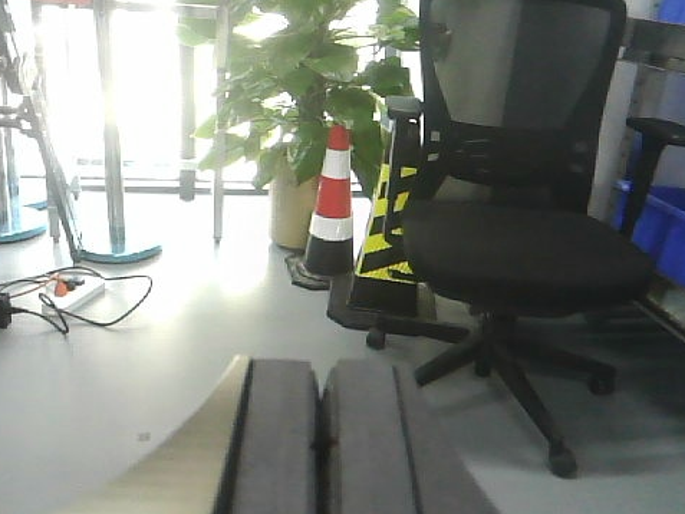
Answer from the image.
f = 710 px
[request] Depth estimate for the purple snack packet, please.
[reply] I don't see the purple snack packet anywhere in the frame.
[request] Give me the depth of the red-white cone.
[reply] Somewhere near 7.2 feet.
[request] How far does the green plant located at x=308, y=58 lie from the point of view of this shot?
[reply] Roughly 7.1 feet.
